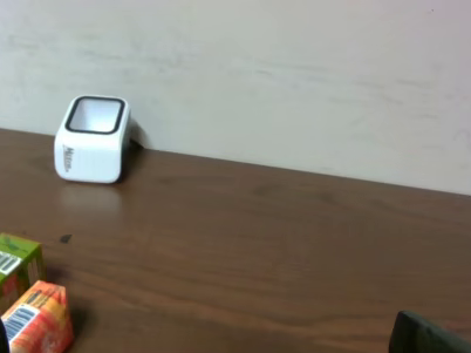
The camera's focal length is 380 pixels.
Pulling the white scanner toward the side edge of the photo it's farthest from: right or left?

right

Nudging the white scanner sideways with fingers on its left side in the camera's view: away from the gripper or toward the gripper?

toward the gripper

